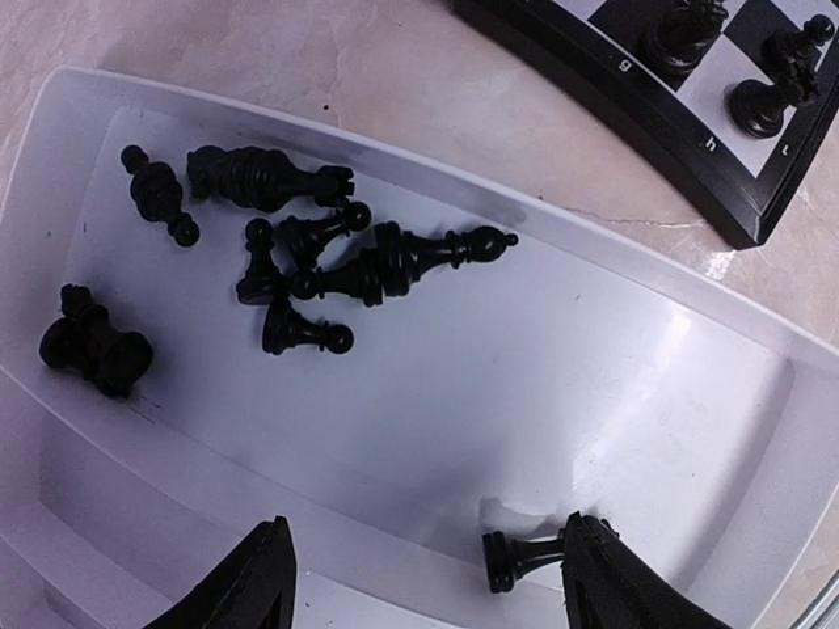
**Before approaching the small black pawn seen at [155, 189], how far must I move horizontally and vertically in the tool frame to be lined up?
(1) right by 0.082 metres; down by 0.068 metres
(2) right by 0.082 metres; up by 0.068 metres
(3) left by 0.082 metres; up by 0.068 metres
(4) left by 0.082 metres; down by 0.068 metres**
3

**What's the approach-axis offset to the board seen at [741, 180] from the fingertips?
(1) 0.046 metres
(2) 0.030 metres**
1

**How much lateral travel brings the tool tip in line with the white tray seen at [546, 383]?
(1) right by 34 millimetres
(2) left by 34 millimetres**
1

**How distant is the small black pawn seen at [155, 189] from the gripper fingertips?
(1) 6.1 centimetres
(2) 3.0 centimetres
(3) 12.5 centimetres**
3

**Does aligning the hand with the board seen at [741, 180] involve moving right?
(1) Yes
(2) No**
1

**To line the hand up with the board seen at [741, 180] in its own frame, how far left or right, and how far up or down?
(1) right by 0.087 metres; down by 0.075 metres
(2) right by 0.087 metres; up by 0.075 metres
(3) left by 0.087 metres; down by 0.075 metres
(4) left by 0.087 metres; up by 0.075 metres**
2

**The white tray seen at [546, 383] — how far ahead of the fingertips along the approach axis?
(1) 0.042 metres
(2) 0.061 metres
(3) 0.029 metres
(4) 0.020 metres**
1

